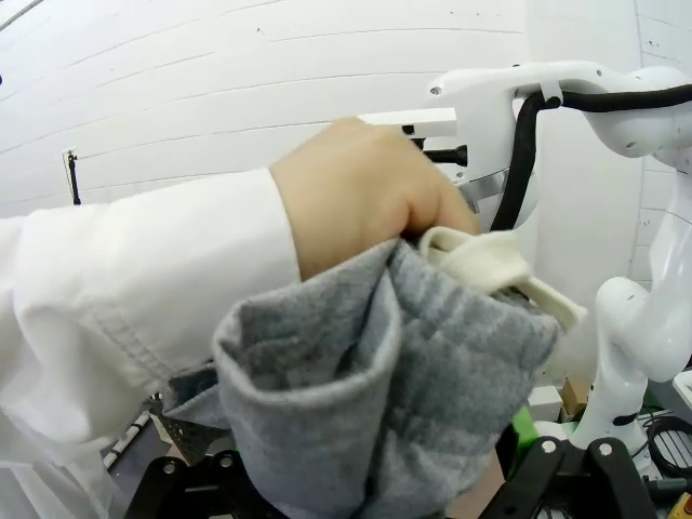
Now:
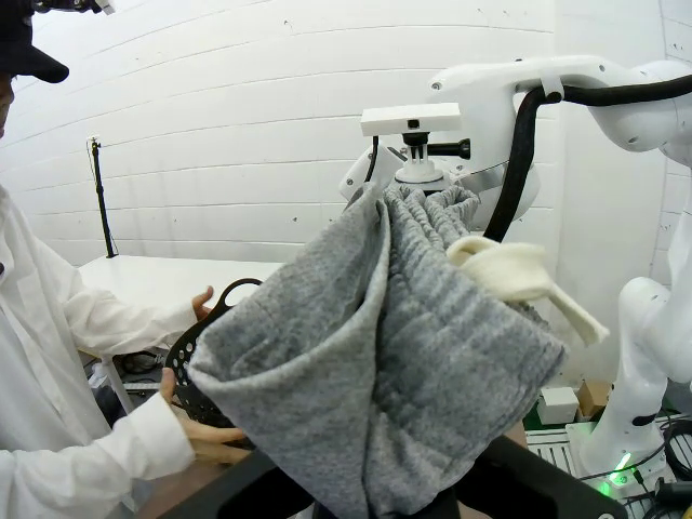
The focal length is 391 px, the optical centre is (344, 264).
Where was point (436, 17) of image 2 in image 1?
[410, 22]
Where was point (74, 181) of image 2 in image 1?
[52, 193]
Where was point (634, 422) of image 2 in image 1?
[614, 422]
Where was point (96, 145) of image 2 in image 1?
[72, 157]
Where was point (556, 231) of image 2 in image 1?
[534, 232]
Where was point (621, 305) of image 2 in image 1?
[598, 306]
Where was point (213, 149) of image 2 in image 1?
[189, 159]
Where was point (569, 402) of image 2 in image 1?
[552, 401]
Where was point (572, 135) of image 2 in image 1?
[548, 136]
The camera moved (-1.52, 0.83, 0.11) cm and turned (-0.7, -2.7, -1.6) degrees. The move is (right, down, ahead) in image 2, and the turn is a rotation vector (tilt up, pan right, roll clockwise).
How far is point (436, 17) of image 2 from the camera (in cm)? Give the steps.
In image 1: (410, 22)
Lens distortion: too large to triangulate
Depth: about 144.9 cm
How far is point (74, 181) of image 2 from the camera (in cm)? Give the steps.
In image 1: (52, 193)
Lens distortion: too large to triangulate
Depth: about 195.0 cm
